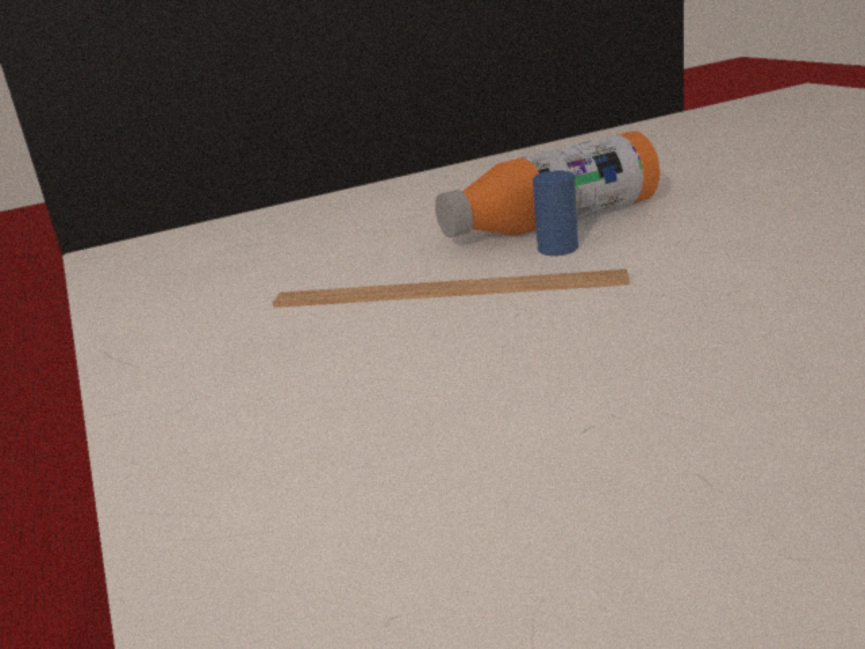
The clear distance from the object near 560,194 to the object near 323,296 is 3.9 cm.
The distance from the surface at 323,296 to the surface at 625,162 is 23.3 cm.
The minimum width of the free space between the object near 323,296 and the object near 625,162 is 5.3 cm.
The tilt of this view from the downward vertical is 66°.
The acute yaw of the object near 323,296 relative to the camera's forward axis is 80°.
